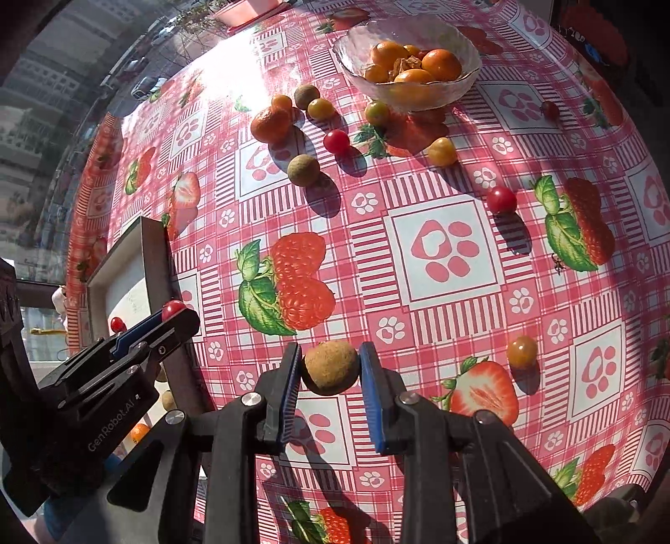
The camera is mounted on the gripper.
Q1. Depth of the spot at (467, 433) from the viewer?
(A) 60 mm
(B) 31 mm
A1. (A)

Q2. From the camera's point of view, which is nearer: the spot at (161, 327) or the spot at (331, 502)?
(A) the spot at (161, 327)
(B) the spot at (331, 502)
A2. (A)

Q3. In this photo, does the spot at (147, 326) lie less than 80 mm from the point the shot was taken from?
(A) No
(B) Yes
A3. (A)

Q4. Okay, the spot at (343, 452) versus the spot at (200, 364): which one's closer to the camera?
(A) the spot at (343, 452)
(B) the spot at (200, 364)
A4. (A)

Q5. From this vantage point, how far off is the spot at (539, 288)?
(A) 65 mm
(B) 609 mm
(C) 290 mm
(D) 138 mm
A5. (D)

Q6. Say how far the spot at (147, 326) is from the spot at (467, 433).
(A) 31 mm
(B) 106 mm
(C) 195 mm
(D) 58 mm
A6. (C)

